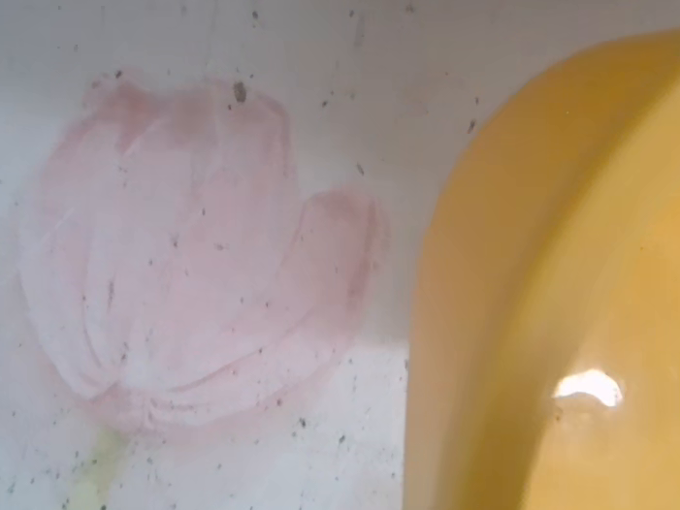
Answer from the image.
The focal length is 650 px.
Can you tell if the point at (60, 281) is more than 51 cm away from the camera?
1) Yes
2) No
2)
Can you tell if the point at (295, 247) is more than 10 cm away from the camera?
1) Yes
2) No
1)
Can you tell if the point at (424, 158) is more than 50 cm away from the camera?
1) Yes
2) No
2)
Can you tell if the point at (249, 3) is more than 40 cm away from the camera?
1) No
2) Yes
1)
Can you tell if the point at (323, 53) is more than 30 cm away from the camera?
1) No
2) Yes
1)
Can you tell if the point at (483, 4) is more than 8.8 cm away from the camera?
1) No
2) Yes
2)
